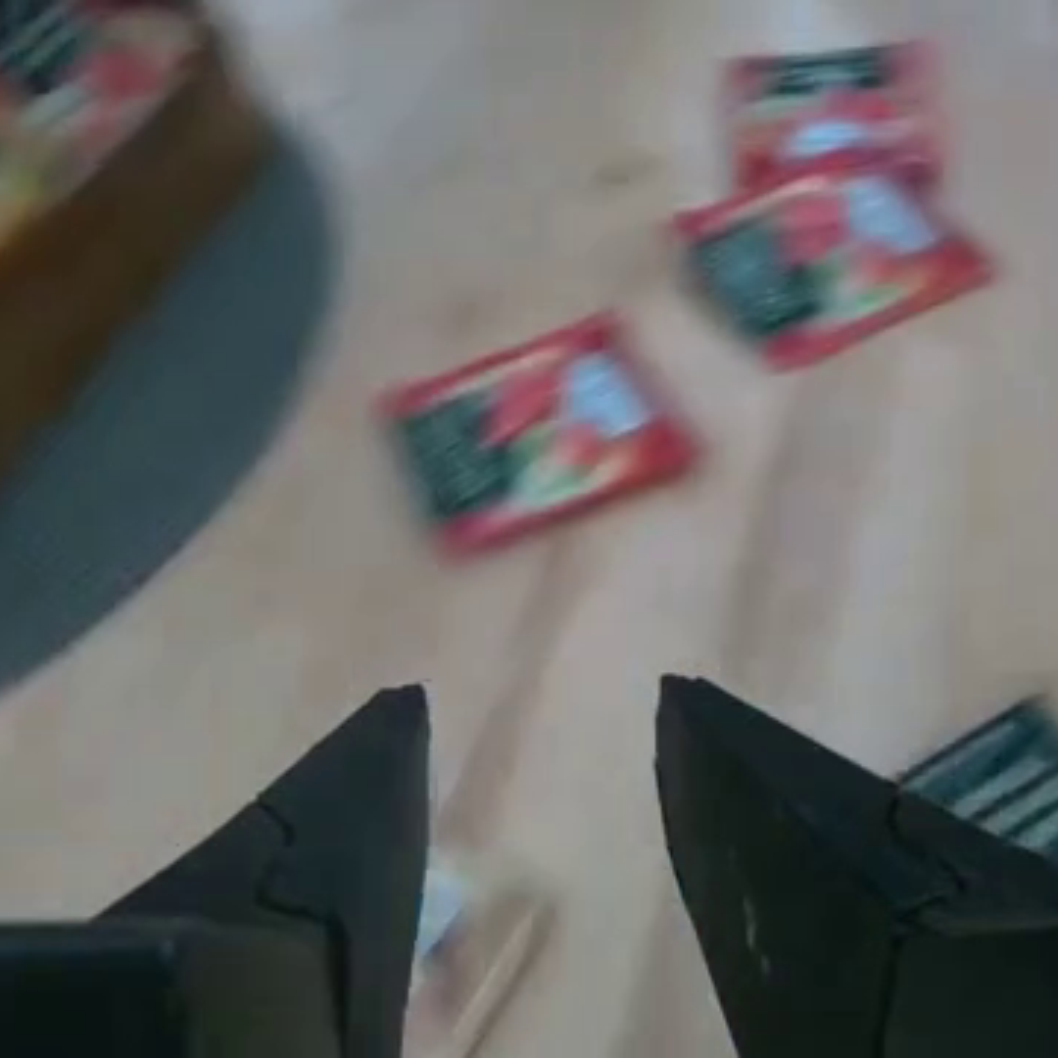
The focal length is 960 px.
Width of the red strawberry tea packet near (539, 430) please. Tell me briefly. 73 mm wide.
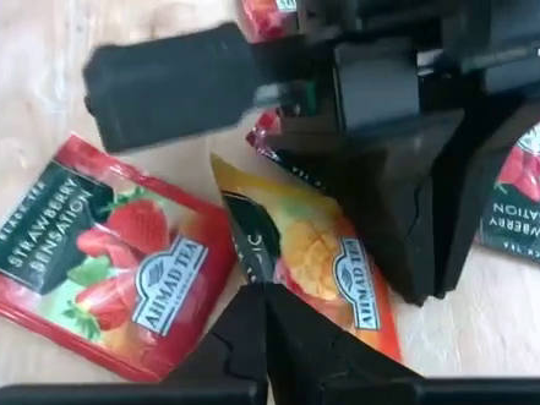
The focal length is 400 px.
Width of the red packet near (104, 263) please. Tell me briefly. 74 mm wide.
